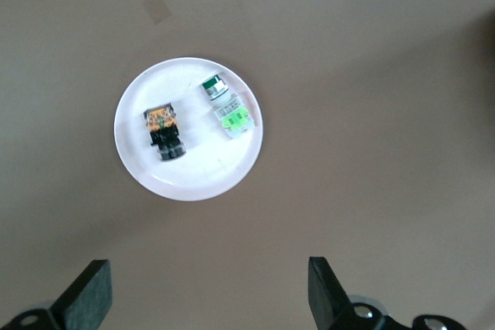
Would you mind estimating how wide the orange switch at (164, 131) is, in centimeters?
3.4 cm

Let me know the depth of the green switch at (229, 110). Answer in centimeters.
40.6 cm

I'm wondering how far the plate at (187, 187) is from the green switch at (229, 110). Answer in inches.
4.9 in

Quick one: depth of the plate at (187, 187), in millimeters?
454 mm

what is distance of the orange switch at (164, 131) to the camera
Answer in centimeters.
40.8 cm

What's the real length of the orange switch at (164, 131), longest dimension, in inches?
2.6 in

